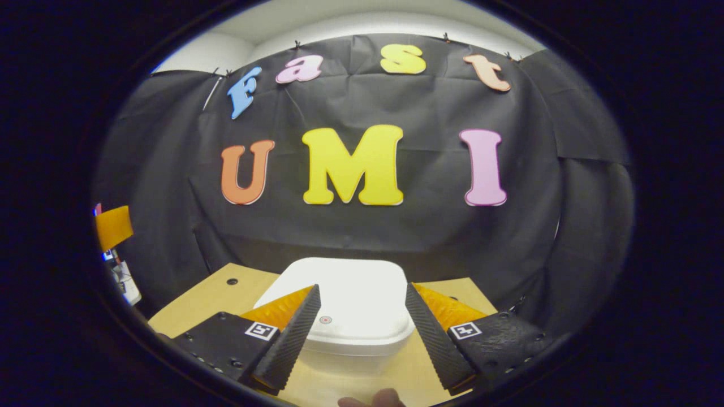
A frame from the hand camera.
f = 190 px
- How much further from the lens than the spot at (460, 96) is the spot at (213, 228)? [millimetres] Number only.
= 274
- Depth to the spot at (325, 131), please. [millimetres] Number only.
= 555
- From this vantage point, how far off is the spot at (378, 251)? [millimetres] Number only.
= 607
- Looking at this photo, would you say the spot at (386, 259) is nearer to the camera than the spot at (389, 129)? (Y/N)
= N
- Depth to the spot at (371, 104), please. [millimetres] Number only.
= 519
